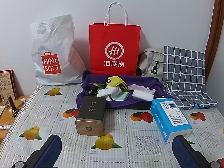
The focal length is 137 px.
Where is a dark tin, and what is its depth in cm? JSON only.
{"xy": [91, 115], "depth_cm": 38.9}
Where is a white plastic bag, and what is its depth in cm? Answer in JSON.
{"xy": [53, 54], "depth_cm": 49.8}
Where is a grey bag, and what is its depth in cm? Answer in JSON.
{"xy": [150, 62], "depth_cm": 65.4}
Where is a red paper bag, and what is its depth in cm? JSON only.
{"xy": [115, 47], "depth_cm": 59.2}
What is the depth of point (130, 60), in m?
0.631
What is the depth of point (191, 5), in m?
0.557
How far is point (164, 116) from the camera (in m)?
0.413
